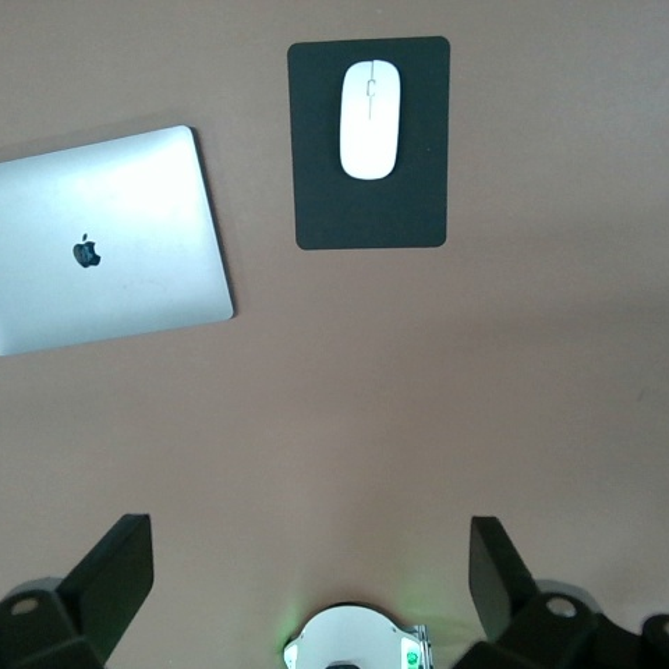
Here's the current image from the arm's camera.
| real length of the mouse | 113 mm |
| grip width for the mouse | 59 mm |
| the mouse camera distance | 532 mm |
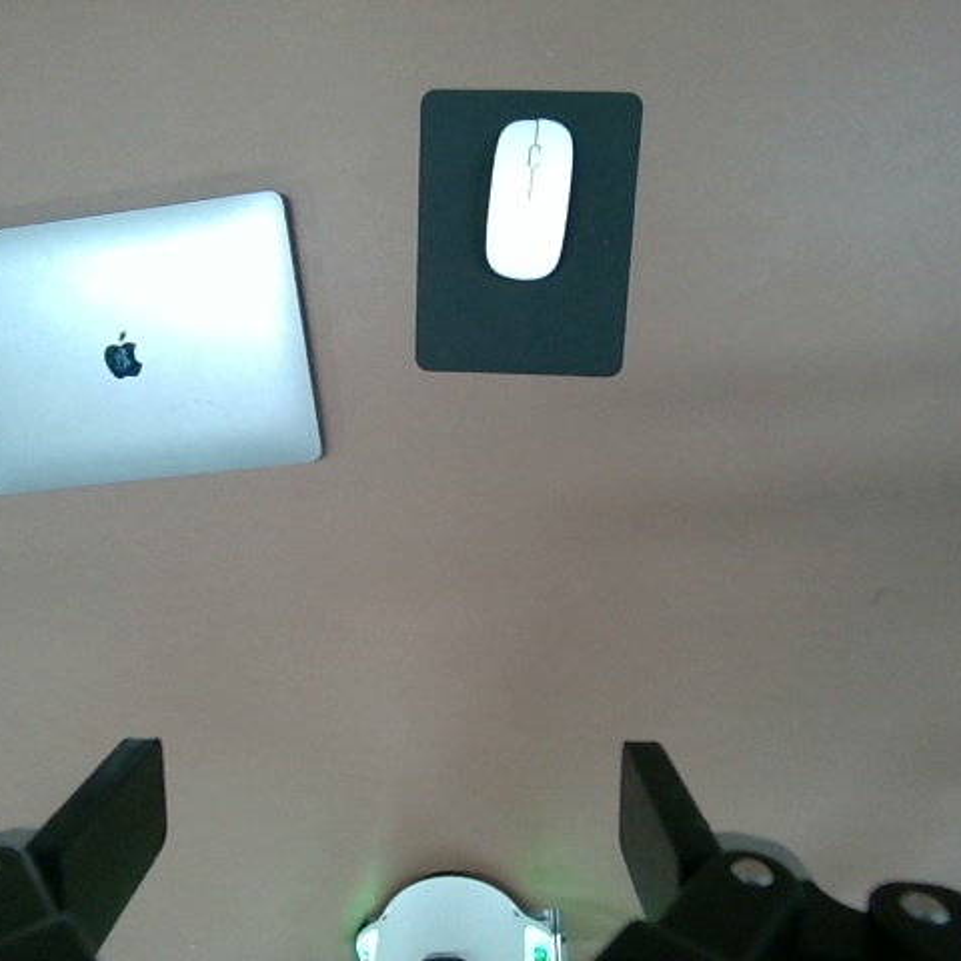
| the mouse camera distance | 569 mm |
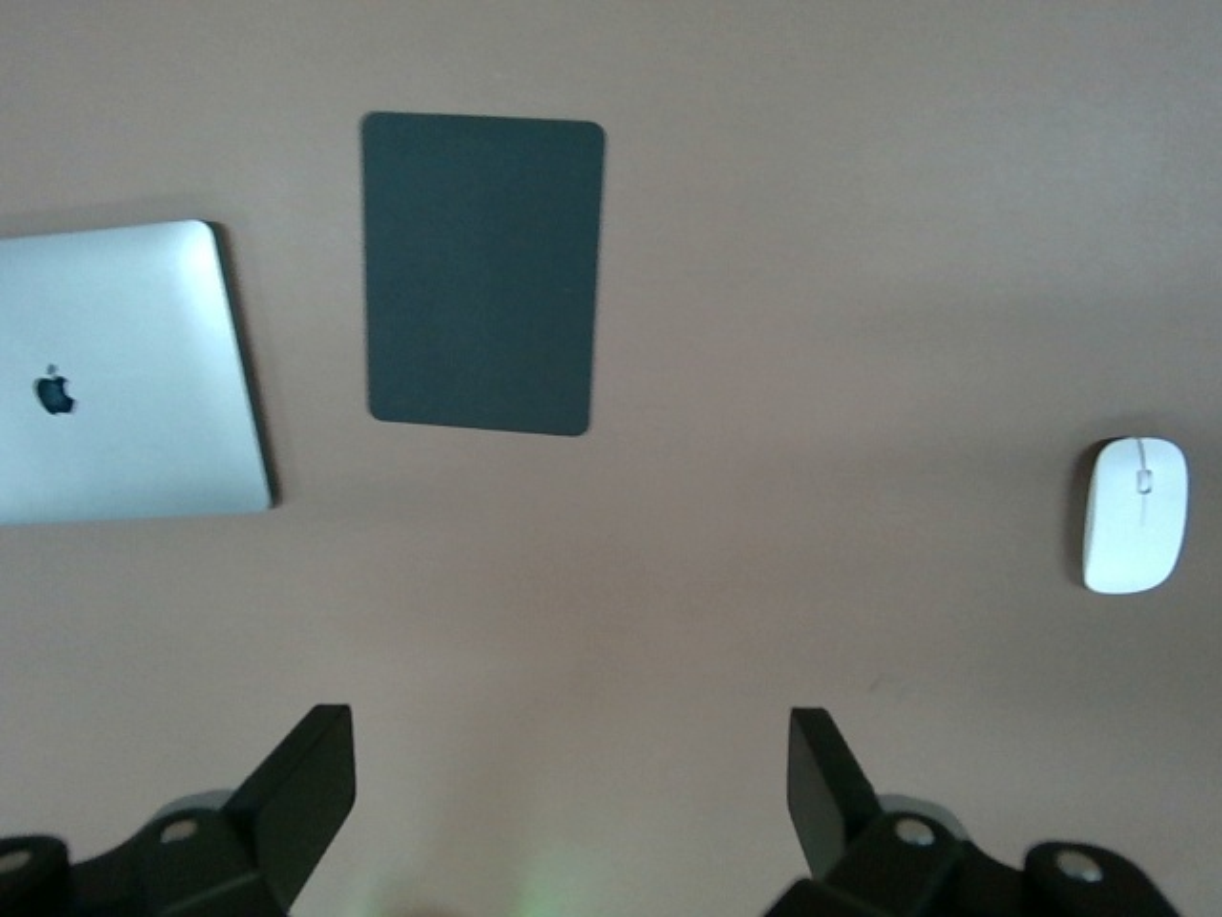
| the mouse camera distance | 485 mm |
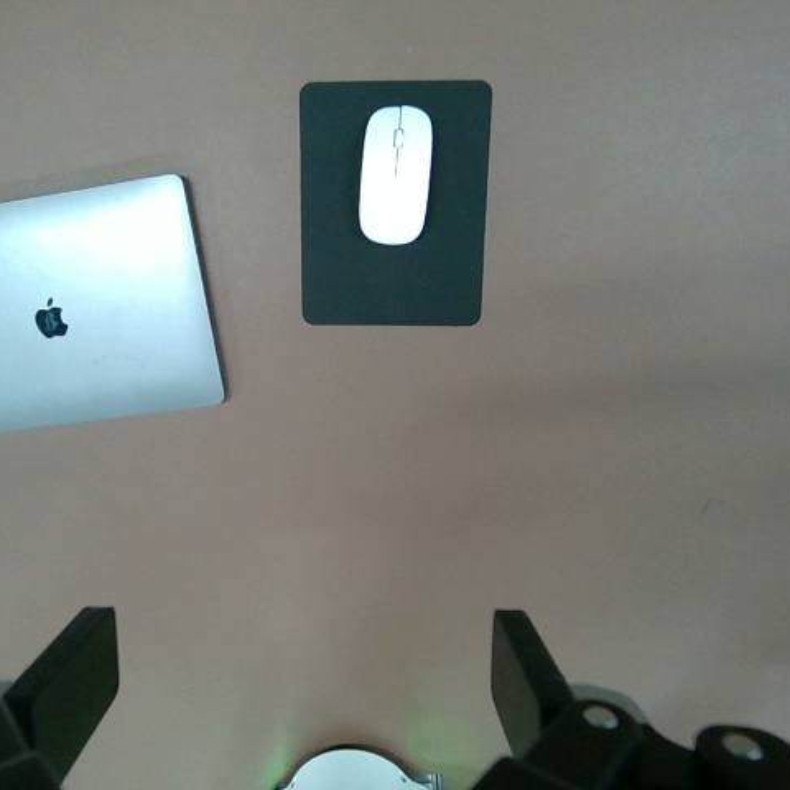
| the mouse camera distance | 532 mm |
